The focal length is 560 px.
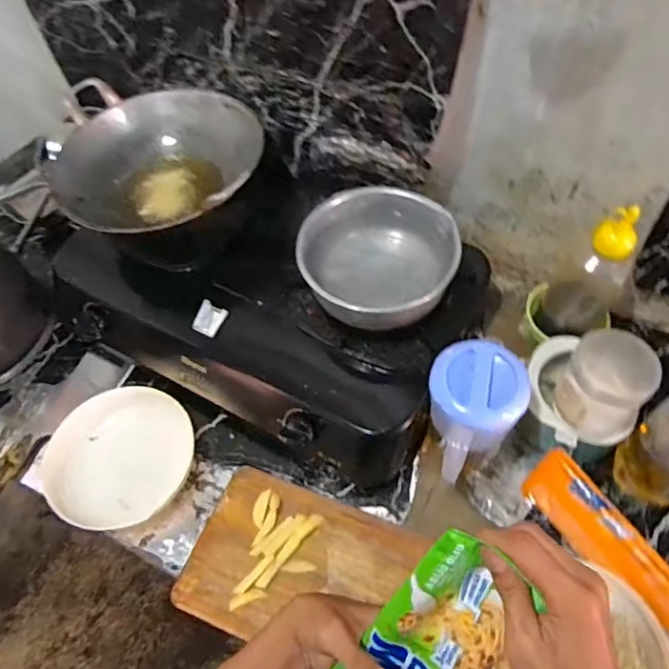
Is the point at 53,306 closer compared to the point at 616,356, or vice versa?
the point at 616,356

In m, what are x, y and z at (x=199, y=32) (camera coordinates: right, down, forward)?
(-0.183, -0.414, 0.781)

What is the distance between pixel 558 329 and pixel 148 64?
72.9 centimetres

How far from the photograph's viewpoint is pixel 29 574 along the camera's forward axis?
4.548ft

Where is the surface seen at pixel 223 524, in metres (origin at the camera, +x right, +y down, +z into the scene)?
(-0.135, 0.235, 0.694)

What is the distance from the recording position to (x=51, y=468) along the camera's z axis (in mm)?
739

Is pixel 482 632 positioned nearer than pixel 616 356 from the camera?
Yes

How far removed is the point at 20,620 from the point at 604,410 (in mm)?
1396

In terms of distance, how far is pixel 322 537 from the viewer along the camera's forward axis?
67.4 cm

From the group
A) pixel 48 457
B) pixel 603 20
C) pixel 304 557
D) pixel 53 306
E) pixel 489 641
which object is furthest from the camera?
pixel 53 306

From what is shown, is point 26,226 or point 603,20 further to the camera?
point 26,226

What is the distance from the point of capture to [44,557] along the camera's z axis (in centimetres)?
138.7

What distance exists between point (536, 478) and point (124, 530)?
1.676 ft

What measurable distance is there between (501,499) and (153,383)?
498 millimetres

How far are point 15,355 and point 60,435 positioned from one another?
0.593ft

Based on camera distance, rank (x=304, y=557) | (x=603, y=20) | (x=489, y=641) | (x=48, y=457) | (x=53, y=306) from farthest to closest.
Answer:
(x=53, y=306) → (x=48, y=457) → (x=304, y=557) → (x=603, y=20) → (x=489, y=641)

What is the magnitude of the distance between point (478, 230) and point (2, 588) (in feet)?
4.516

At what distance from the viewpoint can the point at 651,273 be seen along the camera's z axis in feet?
2.379

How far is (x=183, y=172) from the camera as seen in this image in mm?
834

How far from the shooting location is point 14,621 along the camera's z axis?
133.5 centimetres

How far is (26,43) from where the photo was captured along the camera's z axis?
1.238m

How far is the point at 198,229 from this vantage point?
78.0cm

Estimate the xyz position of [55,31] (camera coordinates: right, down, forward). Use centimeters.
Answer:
(-44.1, -48.1, 91.4)
